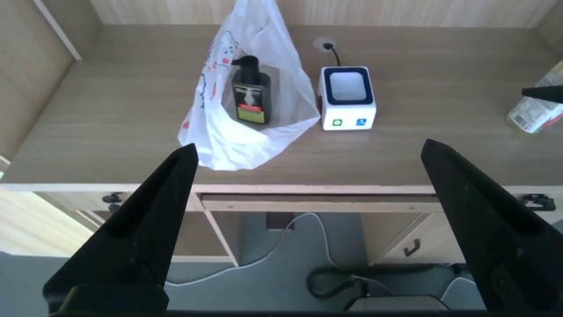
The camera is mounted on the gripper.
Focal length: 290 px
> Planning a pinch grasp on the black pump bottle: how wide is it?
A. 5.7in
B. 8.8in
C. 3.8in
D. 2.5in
D. 2.5in
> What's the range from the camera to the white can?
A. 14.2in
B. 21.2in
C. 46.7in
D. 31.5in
B. 21.2in
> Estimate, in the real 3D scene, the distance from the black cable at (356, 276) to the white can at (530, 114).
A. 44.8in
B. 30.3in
B. 30.3in
